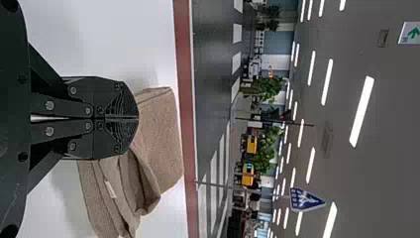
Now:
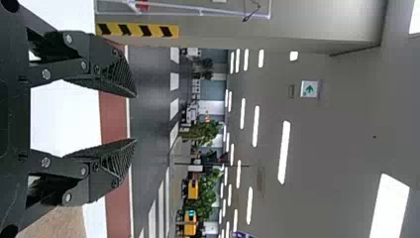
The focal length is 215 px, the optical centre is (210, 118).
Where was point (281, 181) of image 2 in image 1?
[353, 144]
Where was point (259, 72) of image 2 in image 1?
[338, 17]
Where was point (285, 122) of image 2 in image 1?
[368, 78]
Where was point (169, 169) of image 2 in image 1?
[230, 122]
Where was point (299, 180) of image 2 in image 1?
[377, 145]
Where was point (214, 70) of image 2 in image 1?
[281, 20]
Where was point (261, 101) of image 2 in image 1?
[336, 53]
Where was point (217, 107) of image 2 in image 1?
[281, 62]
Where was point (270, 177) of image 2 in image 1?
[340, 137]
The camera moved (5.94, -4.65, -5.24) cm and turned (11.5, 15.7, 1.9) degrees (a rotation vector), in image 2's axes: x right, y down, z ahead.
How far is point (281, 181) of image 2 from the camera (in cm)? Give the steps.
Same point in image 1: (353, 144)
Lens distortion: small
Without the rotation = (353, 144) rotated by (-11.5, -15.7, -1.9) degrees = (285, 180)
Parallax in x = 285 - 281 = 4 px, too small to triangulate
Estimated depth ≈ 433.9 cm
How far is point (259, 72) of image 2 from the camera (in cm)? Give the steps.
Same point in image 1: (338, 17)
Lens distortion: small
Without the rotation = (338, 17) rotated by (-11.5, -15.7, -1.9) degrees = (260, 71)
Parallax in x = 260 - 259 = 1 px, too small to triangulate
Estimated depth ≈ 674.6 cm
